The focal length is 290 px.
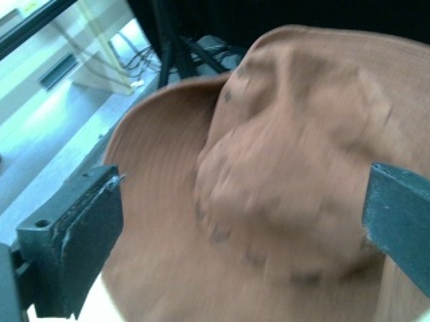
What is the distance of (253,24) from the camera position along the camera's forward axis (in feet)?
3.592

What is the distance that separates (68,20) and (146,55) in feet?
1.722

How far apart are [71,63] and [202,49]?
2.065 ft

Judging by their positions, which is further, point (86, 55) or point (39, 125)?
point (39, 125)

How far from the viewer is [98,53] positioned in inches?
57.36

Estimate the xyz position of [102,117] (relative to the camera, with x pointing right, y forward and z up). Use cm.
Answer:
(-66.2, 170.9, 25.8)

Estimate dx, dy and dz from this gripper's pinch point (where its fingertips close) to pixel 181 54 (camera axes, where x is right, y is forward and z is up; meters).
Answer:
(-0.173, 1.341, 0.542)

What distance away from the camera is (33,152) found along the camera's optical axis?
1650 millimetres

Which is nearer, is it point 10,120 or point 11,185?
point 10,120

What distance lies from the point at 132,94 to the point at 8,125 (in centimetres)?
68.1

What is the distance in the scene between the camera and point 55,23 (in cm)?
124.6

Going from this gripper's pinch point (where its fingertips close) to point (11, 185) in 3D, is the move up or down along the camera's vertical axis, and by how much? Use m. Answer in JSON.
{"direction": "down", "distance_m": 0.126}

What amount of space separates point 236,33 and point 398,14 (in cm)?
60.6

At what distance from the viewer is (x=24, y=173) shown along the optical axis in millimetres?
1571

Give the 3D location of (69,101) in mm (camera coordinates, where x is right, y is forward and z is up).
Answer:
(-935, 1850, 384)

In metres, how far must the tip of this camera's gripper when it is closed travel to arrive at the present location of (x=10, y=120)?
1.461

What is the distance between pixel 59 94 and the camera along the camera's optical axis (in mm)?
1901

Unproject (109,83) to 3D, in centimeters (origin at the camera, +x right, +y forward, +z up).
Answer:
(-62.1, 170.5, 45.5)

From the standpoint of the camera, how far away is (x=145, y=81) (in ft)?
5.721

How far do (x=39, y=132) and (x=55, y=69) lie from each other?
582 mm

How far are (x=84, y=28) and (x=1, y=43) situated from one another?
54.0 centimetres

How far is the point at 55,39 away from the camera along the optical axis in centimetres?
126.4

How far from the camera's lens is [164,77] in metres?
1.463
